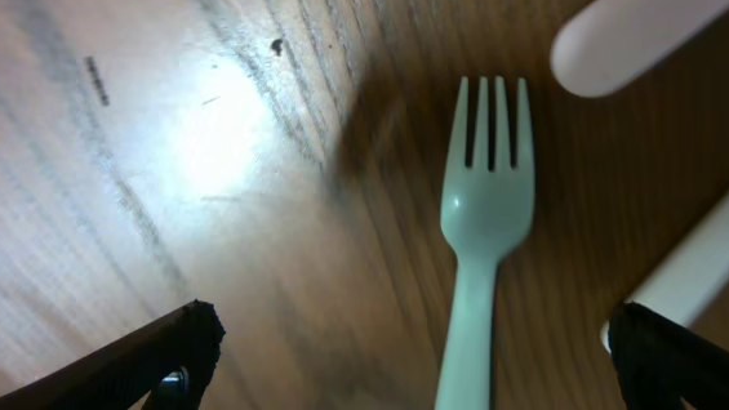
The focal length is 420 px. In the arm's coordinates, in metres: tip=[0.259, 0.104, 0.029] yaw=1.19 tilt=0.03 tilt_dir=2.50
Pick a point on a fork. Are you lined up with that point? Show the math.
Fork: pixel (488, 201)
Going straight down, the gripper lands at: (406, 230)
Offset right in the picture ≈ 0.022 m
Offset up in the picture ≈ 0.017 m
Picture right, in the arm's axes = (cos(yaw), sin(yaw)) = (cos(1.19), sin(1.19)) = (0.372, 0.928)
Picture up, in the arm's axes = (-sin(yaw), cos(yaw)) = (-0.928, 0.372)
Move = offset right × picture right + offset up × picture up = 0.022 × (0.372, 0.928) + 0.017 × (-0.928, 0.372) = (-0.008, 0.027) m
New position = tip + move = (0.259, 0.104) + (-0.008, 0.027) = (0.251, 0.131) m
Length of the move = √((-0.008)² + 0.027²) = 0.028 m
Lined up (within 0.02 m)? 0.028 ≥ 0.02, so no
